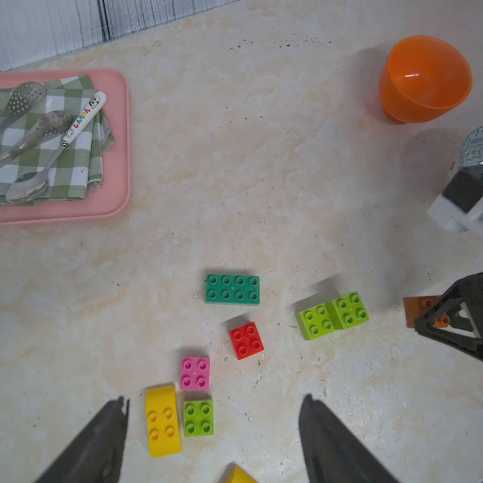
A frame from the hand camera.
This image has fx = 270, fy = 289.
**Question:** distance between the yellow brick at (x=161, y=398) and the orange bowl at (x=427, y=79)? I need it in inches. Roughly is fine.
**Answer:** 20 inches.

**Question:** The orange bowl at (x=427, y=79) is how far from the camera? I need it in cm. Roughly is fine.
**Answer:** 37 centimeters.

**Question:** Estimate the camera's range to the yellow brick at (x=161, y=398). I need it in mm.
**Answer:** 286 millimeters.

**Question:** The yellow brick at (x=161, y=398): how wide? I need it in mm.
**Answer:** 31 millimeters.

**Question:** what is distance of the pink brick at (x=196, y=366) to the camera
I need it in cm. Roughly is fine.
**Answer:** 29 centimeters.

